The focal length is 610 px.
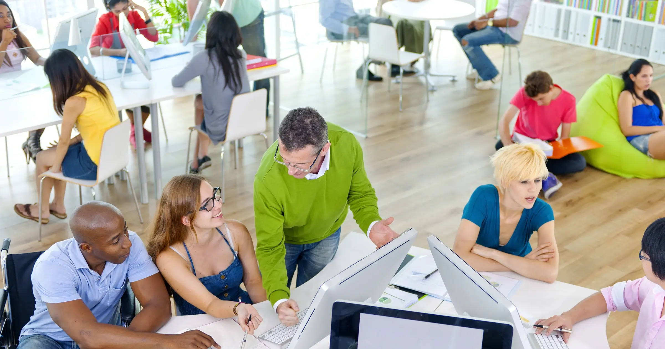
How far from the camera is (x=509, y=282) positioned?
2553 mm

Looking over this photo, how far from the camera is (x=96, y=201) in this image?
228 cm

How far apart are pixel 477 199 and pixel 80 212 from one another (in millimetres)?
1629

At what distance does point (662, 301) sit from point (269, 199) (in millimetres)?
1454

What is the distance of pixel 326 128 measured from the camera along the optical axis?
2227mm

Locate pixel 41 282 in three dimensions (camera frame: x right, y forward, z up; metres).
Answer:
(-1.03, 2.18, -0.39)

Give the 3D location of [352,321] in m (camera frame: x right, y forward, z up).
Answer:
(0.06, 1.77, -0.42)

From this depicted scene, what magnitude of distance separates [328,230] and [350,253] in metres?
0.15

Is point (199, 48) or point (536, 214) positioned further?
point (199, 48)

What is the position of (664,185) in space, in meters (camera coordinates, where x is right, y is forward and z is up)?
(2.68, 4.96, -0.09)

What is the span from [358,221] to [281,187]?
439 mm

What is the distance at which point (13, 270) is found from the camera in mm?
2406

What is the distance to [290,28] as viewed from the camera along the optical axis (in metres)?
5.82

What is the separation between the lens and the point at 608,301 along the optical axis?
91.6 inches

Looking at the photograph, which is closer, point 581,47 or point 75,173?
point 75,173

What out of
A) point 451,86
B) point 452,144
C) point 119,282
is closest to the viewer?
point 119,282

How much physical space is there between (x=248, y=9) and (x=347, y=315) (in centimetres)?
426

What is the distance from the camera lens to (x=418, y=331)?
68.1 inches

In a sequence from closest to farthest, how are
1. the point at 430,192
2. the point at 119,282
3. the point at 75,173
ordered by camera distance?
the point at 119,282, the point at 75,173, the point at 430,192

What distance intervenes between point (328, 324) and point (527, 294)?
1.00 m

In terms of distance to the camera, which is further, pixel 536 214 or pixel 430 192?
pixel 430 192

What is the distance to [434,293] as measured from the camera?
247 centimetres

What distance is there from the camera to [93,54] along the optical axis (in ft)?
15.5
